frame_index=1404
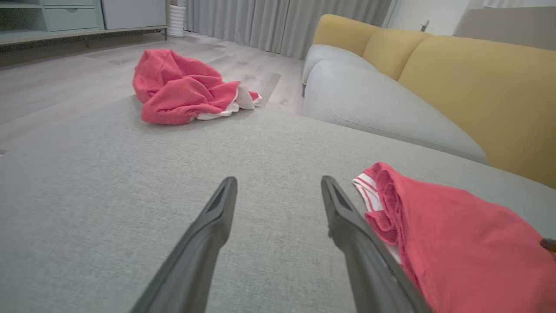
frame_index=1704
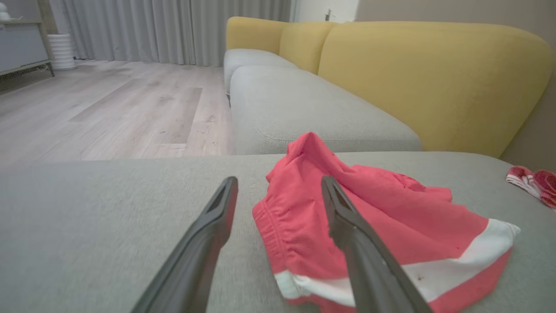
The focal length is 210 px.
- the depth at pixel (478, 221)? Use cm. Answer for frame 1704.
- 22.3 centimetres
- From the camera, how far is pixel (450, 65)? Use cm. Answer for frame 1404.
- 100.4 centimetres
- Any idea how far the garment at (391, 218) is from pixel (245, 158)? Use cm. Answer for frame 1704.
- 25.8 centimetres
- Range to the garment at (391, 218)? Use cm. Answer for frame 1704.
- 18.2 centimetres
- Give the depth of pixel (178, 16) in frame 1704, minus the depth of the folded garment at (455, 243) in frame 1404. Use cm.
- 265.7 centimetres
